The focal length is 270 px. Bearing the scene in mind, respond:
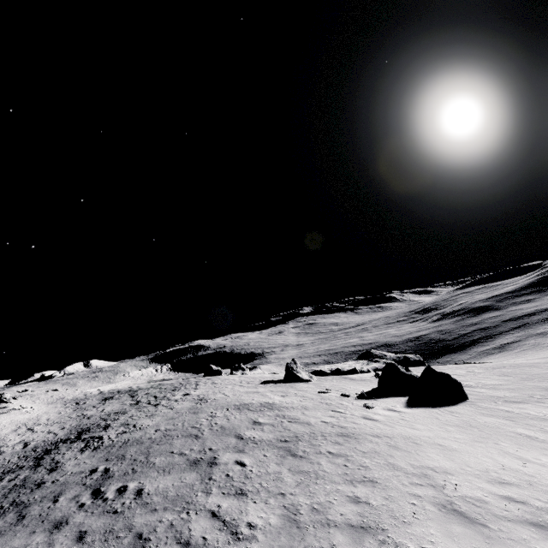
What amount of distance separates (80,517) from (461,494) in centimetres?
1204

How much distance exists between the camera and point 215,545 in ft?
22.4

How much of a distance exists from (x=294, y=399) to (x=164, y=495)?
12642mm

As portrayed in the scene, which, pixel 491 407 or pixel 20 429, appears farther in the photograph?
pixel 20 429

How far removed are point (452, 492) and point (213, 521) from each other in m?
6.85

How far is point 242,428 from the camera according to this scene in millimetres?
14992

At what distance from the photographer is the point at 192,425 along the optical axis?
17.0 meters

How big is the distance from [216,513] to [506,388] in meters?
28.0

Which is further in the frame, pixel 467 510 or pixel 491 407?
pixel 491 407

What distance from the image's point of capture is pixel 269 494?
28.3ft

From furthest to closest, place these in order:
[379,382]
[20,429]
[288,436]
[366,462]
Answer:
[20,429], [379,382], [288,436], [366,462]

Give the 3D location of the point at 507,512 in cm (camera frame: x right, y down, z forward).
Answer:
(590, 603, 693)

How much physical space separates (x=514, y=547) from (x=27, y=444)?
101 feet

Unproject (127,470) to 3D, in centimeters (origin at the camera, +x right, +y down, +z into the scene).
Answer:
(-657, 880, 1227)

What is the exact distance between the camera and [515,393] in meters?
22.5

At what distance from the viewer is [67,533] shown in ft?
27.7

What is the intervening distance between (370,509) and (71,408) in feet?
133

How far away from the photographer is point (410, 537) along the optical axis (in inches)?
245

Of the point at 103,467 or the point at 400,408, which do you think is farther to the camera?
the point at 400,408

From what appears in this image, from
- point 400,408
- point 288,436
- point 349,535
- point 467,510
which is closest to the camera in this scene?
point 349,535

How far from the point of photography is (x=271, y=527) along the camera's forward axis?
7133 millimetres

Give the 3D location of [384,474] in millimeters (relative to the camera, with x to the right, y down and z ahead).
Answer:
(3573, 6521, 8898)

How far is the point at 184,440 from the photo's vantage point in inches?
576
